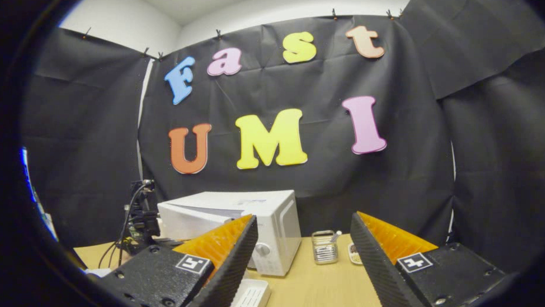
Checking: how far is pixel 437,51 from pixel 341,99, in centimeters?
about 64.4cm

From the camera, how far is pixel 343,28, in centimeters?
about 87.8cm

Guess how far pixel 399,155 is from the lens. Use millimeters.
about 730mm

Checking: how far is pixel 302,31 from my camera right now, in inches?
about 37.4in

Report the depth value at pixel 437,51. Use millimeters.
about 543mm

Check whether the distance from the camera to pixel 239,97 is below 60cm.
no

